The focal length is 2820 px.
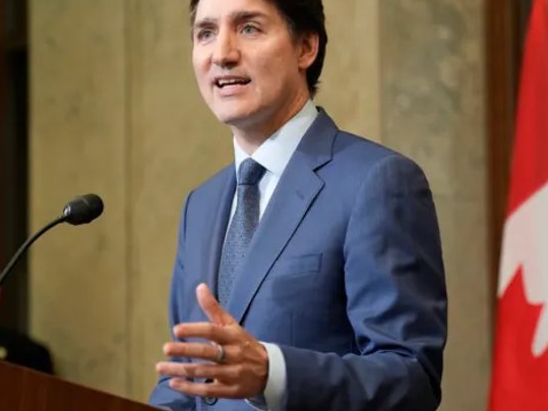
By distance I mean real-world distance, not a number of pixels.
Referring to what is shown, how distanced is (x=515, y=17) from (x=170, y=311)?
4584 mm

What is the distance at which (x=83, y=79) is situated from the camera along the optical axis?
1315cm

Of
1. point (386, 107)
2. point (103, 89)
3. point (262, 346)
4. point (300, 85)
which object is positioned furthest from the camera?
point (103, 89)

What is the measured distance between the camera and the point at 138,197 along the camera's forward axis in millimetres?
12434

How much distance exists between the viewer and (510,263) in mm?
8738

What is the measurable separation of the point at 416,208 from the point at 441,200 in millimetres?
4867

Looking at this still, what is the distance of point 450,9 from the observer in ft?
33.7

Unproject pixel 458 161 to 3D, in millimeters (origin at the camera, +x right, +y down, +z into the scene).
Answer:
(658, -158, 10105)

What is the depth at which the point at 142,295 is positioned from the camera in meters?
12.3

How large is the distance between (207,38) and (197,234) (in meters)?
0.41

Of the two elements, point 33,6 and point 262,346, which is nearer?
point 262,346

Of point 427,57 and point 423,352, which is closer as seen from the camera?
point 423,352

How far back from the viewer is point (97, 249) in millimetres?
12856

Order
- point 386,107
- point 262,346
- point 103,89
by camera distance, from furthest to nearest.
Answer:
1. point 103,89
2. point 386,107
3. point 262,346

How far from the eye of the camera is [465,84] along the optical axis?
1022 centimetres

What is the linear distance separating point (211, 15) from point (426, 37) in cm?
470

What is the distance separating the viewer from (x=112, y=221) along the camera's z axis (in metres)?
12.7

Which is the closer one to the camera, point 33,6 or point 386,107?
point 386,107

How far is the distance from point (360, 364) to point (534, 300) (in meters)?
3.95

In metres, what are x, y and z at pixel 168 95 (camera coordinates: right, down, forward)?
(-0.46, -0.48, 12.20)

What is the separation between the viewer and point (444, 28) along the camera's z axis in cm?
1021

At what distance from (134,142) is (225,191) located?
683cm

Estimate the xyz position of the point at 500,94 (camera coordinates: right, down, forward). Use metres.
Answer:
(0.82, -0.40, 10.20)
